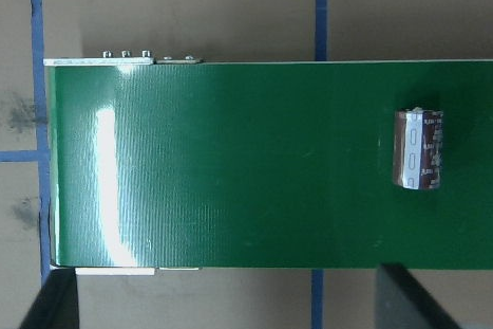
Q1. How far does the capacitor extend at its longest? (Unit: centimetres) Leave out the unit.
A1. 5.5

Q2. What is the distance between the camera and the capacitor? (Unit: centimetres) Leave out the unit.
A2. 33.1

